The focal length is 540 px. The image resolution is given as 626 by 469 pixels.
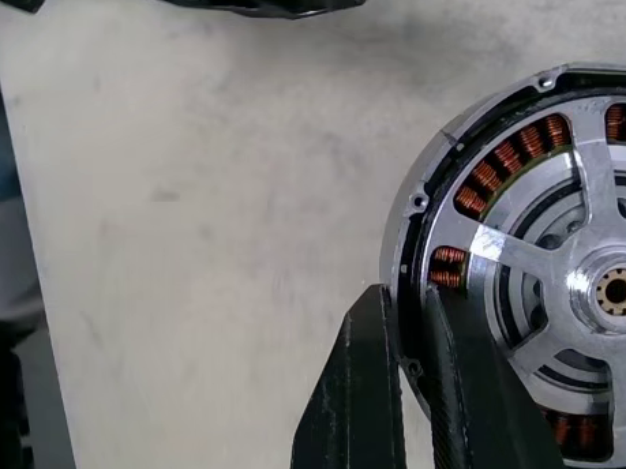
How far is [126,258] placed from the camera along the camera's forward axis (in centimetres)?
18.2

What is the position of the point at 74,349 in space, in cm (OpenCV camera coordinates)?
(-7.9, 3.8, 18.3)

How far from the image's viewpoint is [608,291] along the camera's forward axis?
9.5 centimetres

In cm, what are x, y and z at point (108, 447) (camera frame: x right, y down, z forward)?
(-6.3, 6.6, 17.1)

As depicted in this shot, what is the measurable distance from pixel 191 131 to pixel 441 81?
8.4 cm

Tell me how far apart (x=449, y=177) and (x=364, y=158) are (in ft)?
0.23

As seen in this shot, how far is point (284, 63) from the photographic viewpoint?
17.6 centimetres

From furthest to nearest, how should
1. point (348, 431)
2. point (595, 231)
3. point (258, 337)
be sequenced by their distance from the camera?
1. point (258, 337)
2. point (595, 231)
3. point (348, 431)

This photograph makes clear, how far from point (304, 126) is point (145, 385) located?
0.313 ft

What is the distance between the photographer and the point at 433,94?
0.16m

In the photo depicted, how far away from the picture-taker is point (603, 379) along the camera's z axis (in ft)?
0.30

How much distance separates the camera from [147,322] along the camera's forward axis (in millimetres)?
175

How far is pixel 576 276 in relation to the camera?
0.09 metres

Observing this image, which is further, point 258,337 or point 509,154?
point 258,337

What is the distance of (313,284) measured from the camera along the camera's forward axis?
16.2 cm

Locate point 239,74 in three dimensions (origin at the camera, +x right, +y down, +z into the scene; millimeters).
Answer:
(-25, -54, 181)

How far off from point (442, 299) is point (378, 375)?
0.02m

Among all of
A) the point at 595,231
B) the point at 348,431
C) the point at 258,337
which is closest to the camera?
the point at 348,431

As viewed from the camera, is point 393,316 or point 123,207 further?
point 123,207

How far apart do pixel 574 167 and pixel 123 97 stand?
155 mm

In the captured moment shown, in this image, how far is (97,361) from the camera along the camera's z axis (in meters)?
0.18

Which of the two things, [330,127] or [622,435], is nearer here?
[622,435]
